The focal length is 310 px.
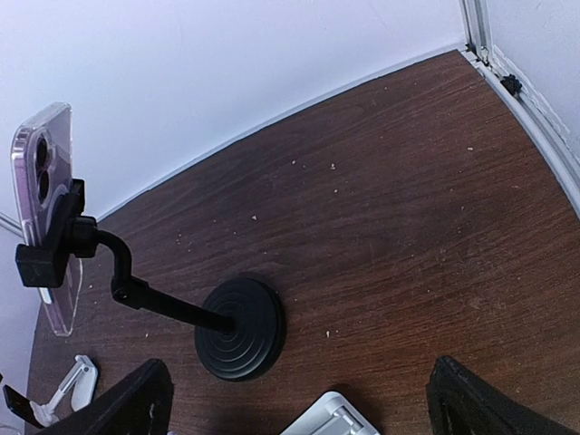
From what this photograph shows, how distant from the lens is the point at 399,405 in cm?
20.0

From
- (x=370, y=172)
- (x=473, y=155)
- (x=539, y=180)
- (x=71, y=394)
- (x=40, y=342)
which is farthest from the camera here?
(x=40, y=342)

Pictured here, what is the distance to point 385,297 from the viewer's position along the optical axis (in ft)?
0.824

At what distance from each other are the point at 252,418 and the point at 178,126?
1.453 ft

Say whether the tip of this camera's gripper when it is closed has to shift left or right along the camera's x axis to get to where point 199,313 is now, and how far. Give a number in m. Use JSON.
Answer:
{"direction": "left", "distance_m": 0.085}

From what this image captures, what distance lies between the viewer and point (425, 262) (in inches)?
9.78

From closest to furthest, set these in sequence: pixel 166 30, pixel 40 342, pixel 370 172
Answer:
pixel 370 172, pixel 166 30, pixel 40 342

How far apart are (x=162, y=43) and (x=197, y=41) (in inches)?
2.00

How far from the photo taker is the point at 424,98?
1.100 ft

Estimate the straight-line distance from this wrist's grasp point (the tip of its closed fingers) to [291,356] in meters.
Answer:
0.188

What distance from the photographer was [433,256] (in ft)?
0.810

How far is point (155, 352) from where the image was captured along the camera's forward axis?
1.139ft

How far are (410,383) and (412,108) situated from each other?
29.7cm

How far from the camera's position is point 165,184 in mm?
531

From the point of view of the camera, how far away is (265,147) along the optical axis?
0.433 m

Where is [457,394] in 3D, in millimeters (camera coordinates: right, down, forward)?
(48, 53, 72)

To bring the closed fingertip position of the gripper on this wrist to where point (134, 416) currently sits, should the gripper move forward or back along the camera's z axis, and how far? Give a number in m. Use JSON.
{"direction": "back", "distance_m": 0.025}

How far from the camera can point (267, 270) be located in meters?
0.325

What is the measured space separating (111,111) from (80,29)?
15.5 centimetres

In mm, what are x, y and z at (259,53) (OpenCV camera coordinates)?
(-49, -226, 389)

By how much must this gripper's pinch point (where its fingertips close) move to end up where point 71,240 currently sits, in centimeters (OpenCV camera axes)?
(-13.1, -4.0, 5.3)

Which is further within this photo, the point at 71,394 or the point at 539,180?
the point at 71,394

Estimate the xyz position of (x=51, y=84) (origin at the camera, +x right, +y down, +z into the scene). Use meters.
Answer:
(-0.410, -0.221, 0.372)

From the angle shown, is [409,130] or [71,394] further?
[71,394]

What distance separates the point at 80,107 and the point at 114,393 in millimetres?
535

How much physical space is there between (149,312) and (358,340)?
300 millimetres

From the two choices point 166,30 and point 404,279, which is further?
point 166,30
